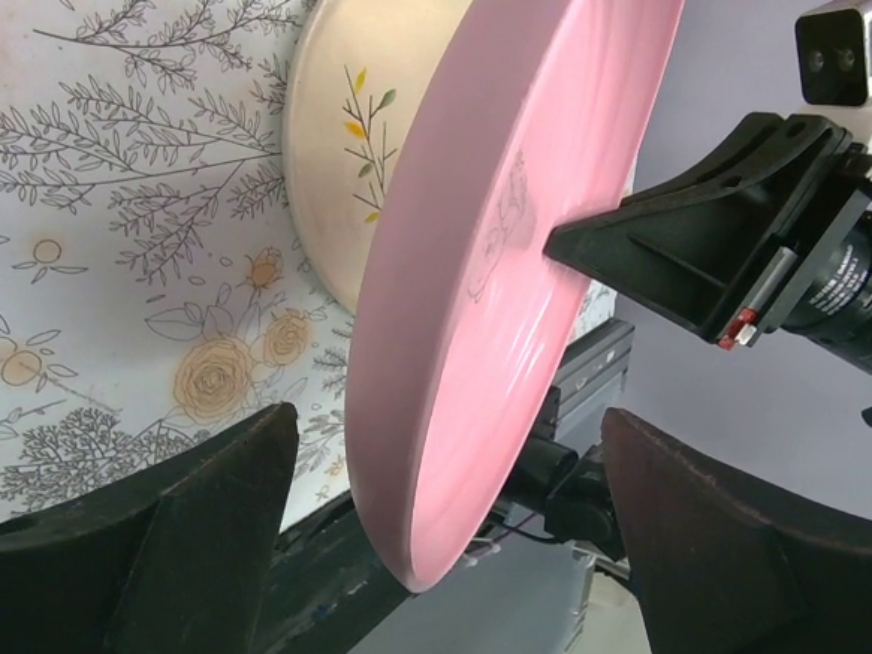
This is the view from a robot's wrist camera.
Input: Is the gripper more to the left than the painted leafy twig at [373, 153] is? Format: JSON
Output: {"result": false}
Input: What's the depth of the painted leafy twig at [373, 153] in this frame? (Unit: centimetres) Format: JSON
Output: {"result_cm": 29.6}
Input: How close are the fingertips to the pink plate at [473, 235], distance-wise? (Unit: centimetres) Format: JSON
Output: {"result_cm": 6.6}
